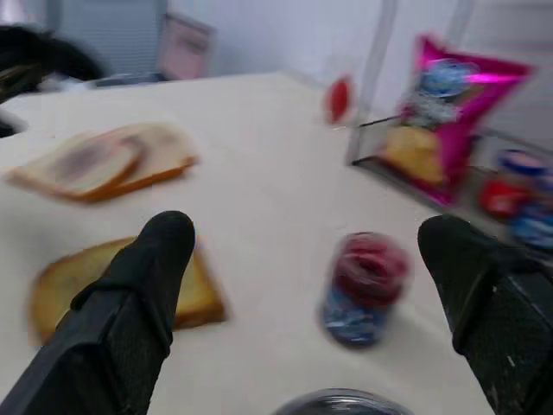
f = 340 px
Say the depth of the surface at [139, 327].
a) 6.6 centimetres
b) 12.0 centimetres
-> a
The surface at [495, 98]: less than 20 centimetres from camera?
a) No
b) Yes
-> a
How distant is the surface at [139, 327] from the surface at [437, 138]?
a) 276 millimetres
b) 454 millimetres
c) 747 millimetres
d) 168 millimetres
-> b
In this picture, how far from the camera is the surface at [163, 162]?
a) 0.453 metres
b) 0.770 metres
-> a
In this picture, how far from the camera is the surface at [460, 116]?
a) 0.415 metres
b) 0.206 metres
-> a
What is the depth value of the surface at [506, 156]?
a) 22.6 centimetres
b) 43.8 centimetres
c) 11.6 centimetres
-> b
